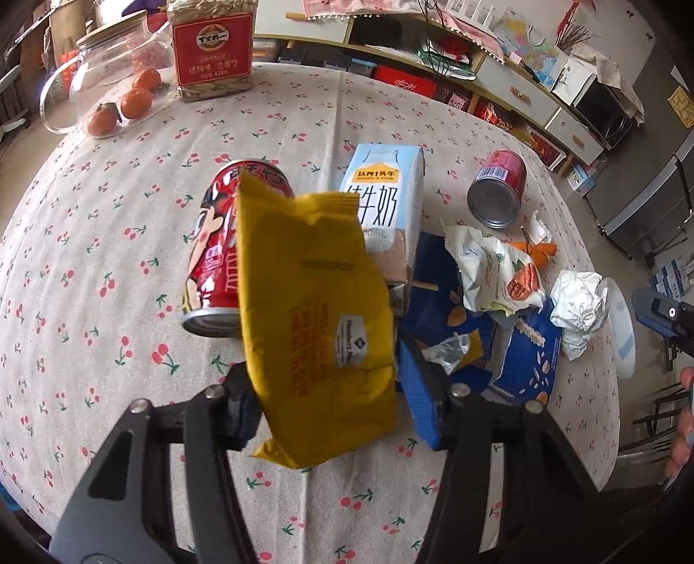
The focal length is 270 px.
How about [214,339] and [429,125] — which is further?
[429,125]

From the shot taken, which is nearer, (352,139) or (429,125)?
(352,139)

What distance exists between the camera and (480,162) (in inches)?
10.54

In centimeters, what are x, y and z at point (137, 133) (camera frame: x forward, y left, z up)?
(18.5, 20.0, 14.1)

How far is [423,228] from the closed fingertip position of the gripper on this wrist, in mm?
119

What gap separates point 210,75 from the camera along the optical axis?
200 millimetres

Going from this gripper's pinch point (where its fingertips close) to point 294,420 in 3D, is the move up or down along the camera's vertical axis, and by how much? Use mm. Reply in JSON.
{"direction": "down", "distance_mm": 21}

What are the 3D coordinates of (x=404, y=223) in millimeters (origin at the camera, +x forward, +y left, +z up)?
(126, -33, 24)

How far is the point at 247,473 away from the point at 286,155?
8.56 inches

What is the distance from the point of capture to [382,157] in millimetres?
162

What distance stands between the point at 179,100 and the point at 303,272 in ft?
0.937

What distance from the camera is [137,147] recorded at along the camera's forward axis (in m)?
0.177

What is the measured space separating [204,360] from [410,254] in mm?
116

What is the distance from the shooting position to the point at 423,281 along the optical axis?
0.155 m

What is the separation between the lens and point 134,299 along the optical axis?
12.6 centimetres

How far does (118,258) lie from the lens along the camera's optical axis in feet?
0.436

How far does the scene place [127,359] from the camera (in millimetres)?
110

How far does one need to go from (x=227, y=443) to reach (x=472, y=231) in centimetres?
19.0

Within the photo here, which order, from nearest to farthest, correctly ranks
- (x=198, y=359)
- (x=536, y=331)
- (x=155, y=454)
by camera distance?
(x=155, y=454)
(x=198, y=359)
(x=536, y=331)

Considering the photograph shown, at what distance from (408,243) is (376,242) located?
1.5 cm

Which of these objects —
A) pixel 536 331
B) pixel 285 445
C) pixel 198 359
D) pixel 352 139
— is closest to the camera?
pixel 285 445

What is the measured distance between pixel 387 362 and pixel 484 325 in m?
0.083

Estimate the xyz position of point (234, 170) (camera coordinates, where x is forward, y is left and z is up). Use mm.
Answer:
(122, 52, 52)

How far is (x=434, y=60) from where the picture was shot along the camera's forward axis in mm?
741

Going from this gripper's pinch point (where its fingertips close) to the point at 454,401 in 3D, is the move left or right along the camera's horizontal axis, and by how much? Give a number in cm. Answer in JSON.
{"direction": "right", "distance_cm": 3.7}

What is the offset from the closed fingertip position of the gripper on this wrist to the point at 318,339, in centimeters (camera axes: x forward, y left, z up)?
(-3.4, 0.6, 1.0)

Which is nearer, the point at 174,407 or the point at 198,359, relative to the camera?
the point at 174,407
